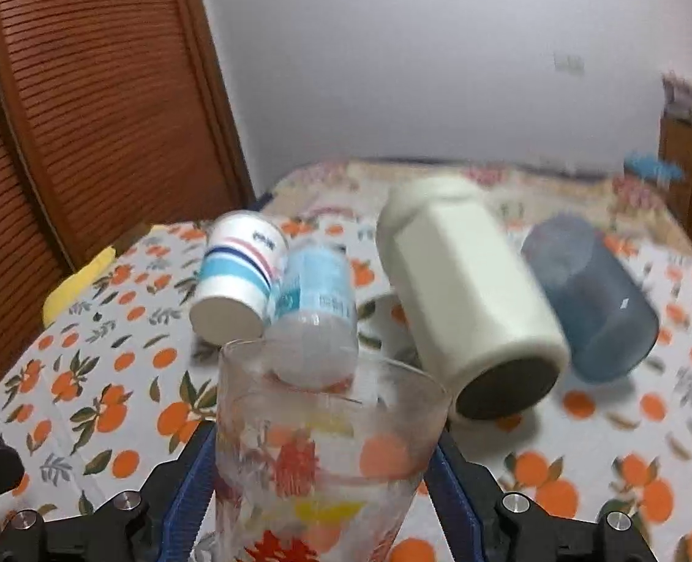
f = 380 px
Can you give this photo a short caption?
A robot gripper holds a decorated clear glass in front of cups and containers on an orange-print cloth.
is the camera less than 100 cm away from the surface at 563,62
no
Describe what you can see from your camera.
My gripper is around a clear glass with red and yellow decorations, held in front of a surface covered in a white cloth printed with oranges and leaves. Behind it are a striped paper cup, a small clear bottle with a light blue label, a large cream container and a translucent blue-grey cup. In the background there are brown slatted panels on the left and a plain pale wall.
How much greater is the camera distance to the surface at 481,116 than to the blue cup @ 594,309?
165.5 cm
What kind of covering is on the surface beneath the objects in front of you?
White fabric printed with oranges and leaves
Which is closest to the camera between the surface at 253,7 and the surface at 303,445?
the surface at 303,445
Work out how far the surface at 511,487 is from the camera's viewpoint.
14.9 cm
